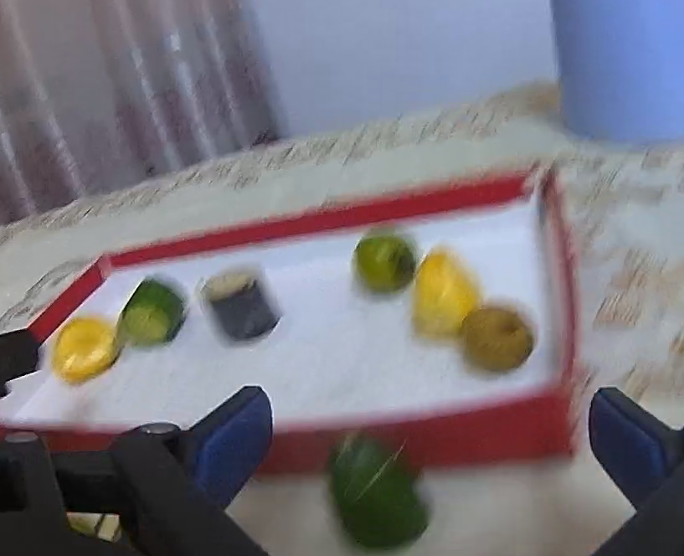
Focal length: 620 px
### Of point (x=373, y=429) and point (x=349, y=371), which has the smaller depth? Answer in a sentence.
From the camera's viewpoint, the closer of point (x=373, y=429) and point (x=349, y=371) is point (x=373, y=429).

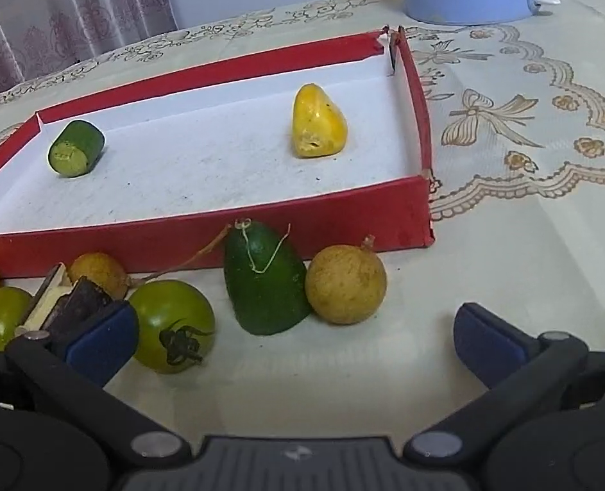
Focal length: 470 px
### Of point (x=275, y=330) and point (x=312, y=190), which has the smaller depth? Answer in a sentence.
From the camera's viewpoint, the closer of point (x=275, y=330) and point (x=312, y=190) is point (x=275, y=330).

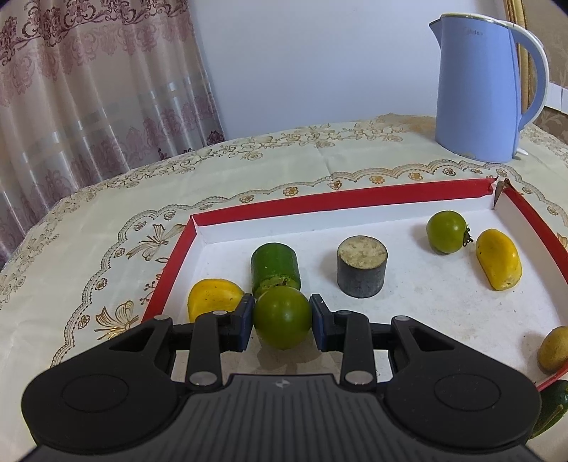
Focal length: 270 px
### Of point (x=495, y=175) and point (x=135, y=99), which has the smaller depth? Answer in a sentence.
From the camera's viewpoint, the closer of point (x=495, y=175) and point (x=135, y=99) is point (x=495, y=175).

